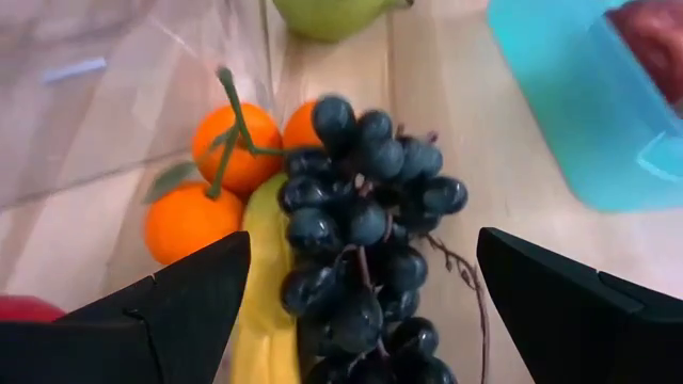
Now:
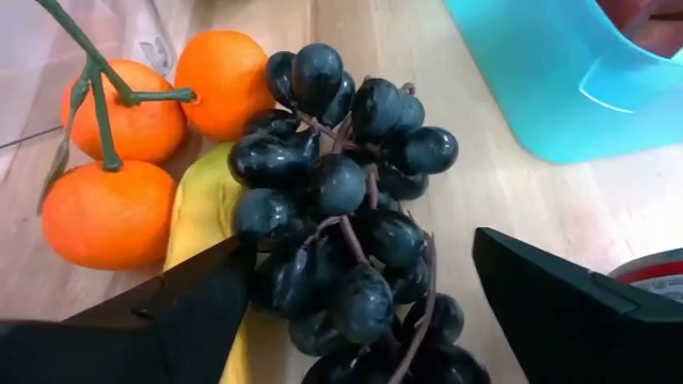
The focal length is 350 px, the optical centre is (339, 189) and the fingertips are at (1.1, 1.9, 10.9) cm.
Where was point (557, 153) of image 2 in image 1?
[605, 203]
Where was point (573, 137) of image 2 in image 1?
[623, 193]
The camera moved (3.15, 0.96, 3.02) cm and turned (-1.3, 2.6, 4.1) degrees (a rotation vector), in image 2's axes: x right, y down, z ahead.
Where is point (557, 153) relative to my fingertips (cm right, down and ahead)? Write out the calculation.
In image 1: (605, 203)
Lens distortion: small
Without the rotation = (605, 203) rotated by (1.3, -2.6, -4.1) degrees = (581, 177)
Disparity in x = 581 - 557 = 24 px
Pixels from centre = 581 - 339 = 242 px
Depth = (focal length * move right - pixels from centre * move ahead) / disparity = (350 * 3.15 - 242 * 3.02) / 24 = (1102.5 - 730.84) / 24 = 371.66 / 24 = 15.5 cm
Right of the camera = (x - centre x) * depth / focal length = (557 - 339) * 15.5 / 350 = 9.7 cm
Down from the camera = (y - centre y) * depth / focal length = (153 - 189) * 15.5 / 350 = -1.6 cm
Offset = (right, down, depth) - fingertips = (9.7, -1.6, 15.5) - (1.1, 1.9, 10.9) = (8.6, -3.5, 4.6) cm
Between the fingers? no
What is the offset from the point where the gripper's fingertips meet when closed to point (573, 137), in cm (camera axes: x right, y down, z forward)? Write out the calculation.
In image 1: (623, 193)
Lens distortion: small
Without the rotation = (623, 193) rotated by (1.3, -2.6, -4.1) degrees = (597, 166)
Disparity in y = 166 - 137 = 29 px
Pixels from centre = 166 - 189 = -23 px
Depth = (focal length * move down - pixels from centre * move ahead) / disparity = (350 * 0.96 - (-23) * 3.02) / 29 = (336 - (-69.46)) / 29 = 405.46 / 29 = 14.0 cm
Right of the camera = (x - centre x) * depth / focal length = (573 - 339) * 14.0 / 350 = 9.4 cm
Down from the camera = (y - centre y) * depth / focal length = (137 - 189) * 14.0 / 350 = -2.1 cm
Offset = (right, down, depth) - fingertips = (9.4, -2.1, 14.0) - (1.1, 1.9, 10.9) = (8.3, -4.0, 3.1) cm
Between the fingers? no
